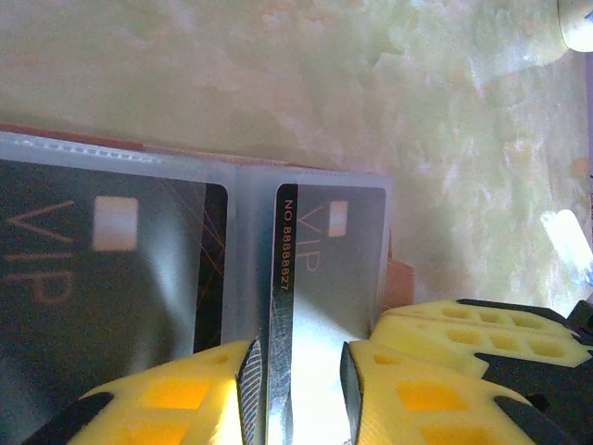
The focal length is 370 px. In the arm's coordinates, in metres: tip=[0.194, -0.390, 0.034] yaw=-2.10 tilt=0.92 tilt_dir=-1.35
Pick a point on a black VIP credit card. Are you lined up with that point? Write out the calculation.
Black VIP credit card: pixel (112, 257)
Spot straight below the gripper: (273, 328)
Offset right in the picture ≈ -0.044 m
Offset up in the picture ≈ 0.021 m
Picture right, in the arm's axes = (cos(yaw), sin(yaw)) = (cos(-2.10), sin(-2.10)) = (-0.505, -0.863)
Picture up, in the arm's axes = (-sin(yaw), cos(yaw)) = (0.863, -0.505)
Move = offset right × picture right + offset up × picture up = -0.044 × (-0.505, -0.863) + 0.021 × (0.863, -0.505) = (0.040, 0.027) m
Target = tip + move = (0.194, -0.390) + (0.040, 0.027) = (0.234, -0.363) m
Distance to move = √(0.040² + 0.027²) = 0.048 m
Lined up (within 0.02 m)? 0.048 ≥ 0.02, so no
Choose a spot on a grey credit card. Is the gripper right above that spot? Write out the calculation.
Grey credit card: pixel (330, 226)
Spot straight below the gripper: (273, 328)
Offset right in the picture ≈ 0.021 m
Offset up in the picture ≈ 0.030 m
Picture right, in the arm's axes = (cos(yaw), sin(yaw)) = (cos(-2.10), sin(-2.10)) = (-0.505, -0.863)
Picture up, in the arm's axes = (-sin(yaw), cos(yaw)) = (0.863, -0.505)
Move = offset right × picture right + offset up × picture up = 0.021 × (-0.505, -0.863) + 0.030 × (0.863, -0.505) = (0.015, -0.033) m
Target = tip + move = (0.194, -0.390) + (0.015, -0.033) = (0.209, -0.423) m
Distance to move = √(0.015² + (-0.033)²) = 0.036 m
Lined up (within 0.02 m)? 0.036 ≥ 0.02, so no
